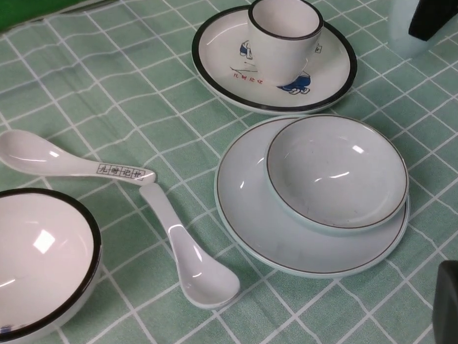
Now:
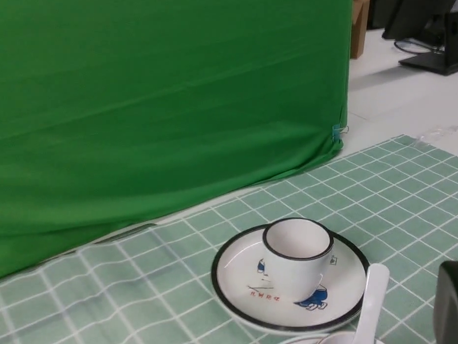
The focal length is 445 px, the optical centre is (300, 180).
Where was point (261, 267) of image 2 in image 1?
[243, 50]
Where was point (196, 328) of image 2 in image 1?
[179, 104]
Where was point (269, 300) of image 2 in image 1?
[252, 82]
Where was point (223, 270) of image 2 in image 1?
[205, 48]
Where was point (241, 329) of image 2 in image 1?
[225, 108]
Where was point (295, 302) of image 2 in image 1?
[278, 86]
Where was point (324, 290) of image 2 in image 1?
[307, 77]
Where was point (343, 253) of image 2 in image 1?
[329, 42]
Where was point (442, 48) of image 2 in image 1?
out of view
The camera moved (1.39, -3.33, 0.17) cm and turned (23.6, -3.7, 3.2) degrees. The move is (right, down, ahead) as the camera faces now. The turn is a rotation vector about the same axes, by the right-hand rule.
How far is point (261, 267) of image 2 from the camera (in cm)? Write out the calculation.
Same point in image 1: (243, 50)
Lens distortion: small
With the camera's turn undone = (243, 50) rotated by (-23.6, 3.7, -3.2) degrees = (272, 240)
Disparity in y = 240 - 267 = -27 px
Pixels from centre = 240 - 180 = 60 px
Depth = (focal length * move down - pixels from centre * move ahead) / disparity = (445 * (-3.33) - 60 * 0.17) / (-27) = (-1481.85 - 10.2) / (-27) = -1492.05 / (-27) = 55.3 cm
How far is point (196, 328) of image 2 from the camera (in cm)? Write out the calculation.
Same point in image 1: (179, 104)
Lens distortion: small
With the camera's turn undone = (179, 104) rotated by (-23.6, 3.7, -3.2) degrees = (209, 296)
Disparity in y = 296 - 328 = -32 px
Pixels from centre = 296 - 180 = 116 px
Depth = (focal length * move down - pixels from centre * move ahead) / disparity = (445 * (-3.33) - 116 * 0.17) / (-32) = (-1481.85 - 19.72) / (-32) = -1501.57 / (-32) = 46.9 cm
